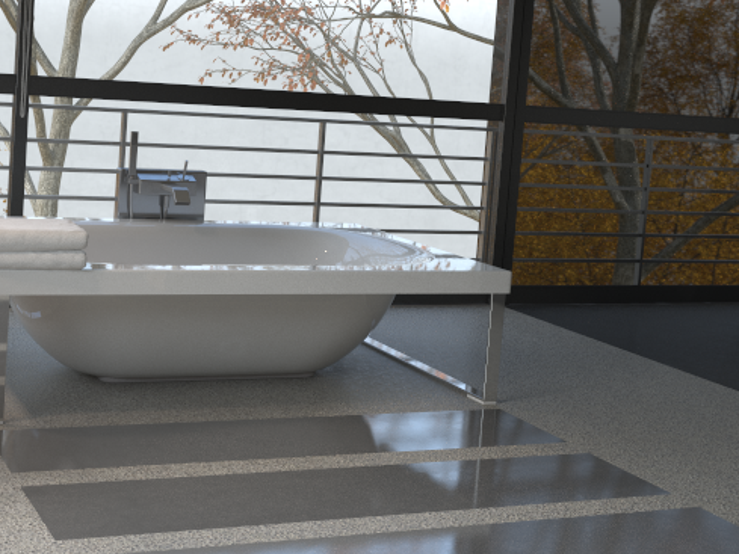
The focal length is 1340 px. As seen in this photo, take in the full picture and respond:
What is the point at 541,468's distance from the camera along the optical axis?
4.33 meters

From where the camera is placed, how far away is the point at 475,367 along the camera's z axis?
5717mm

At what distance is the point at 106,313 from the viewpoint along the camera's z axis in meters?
4.64

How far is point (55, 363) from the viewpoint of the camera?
5160 millimetres

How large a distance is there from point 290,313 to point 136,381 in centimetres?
63

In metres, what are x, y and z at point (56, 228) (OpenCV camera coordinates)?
(-1.01, -0.16, 4.29)

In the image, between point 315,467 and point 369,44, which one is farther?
point 369,44

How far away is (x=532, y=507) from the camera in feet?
12.9

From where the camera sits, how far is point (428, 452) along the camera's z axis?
14.4ft

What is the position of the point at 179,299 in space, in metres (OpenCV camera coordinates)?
(-0.67, 0.08, 4.71)

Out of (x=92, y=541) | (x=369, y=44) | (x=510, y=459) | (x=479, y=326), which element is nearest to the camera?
(x=92, y=541)

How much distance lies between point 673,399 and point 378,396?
1.22 metres

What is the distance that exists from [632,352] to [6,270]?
10.4ft

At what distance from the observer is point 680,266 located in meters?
6.00

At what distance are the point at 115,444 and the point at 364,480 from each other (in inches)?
31.1

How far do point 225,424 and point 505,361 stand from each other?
175 cm

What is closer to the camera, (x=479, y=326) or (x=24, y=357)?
(x=24, y=357)

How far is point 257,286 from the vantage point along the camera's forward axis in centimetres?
460

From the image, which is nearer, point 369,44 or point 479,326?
point 479,326

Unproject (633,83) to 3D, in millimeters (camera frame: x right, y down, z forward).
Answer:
(1224, -900, 6263)

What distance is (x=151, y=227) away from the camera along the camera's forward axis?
5.61 metres

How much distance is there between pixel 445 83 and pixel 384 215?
995mm

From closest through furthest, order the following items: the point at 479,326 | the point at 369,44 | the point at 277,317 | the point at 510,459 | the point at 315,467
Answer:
the point at 315,467 → the point at 510,459 → the point at 277,317 → the point at 479,326 → the point at 369,44
